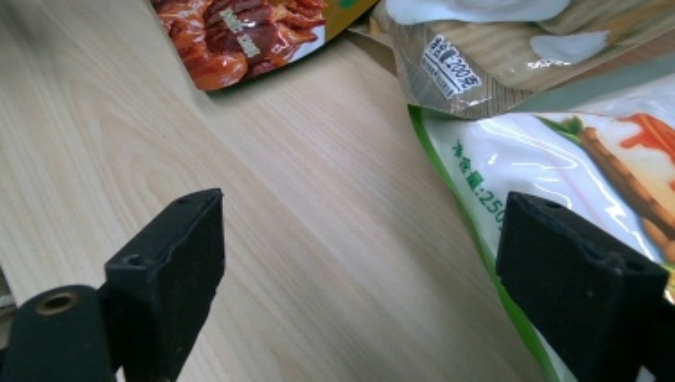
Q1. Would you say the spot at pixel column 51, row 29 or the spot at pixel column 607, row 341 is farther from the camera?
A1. The spot at pixel column 51, row 29.

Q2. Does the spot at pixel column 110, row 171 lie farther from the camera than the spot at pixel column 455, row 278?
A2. Yep.

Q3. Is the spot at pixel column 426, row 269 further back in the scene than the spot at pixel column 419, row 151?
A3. Nope.

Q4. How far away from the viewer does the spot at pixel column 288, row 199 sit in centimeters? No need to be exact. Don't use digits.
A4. Seventeen centimetres.

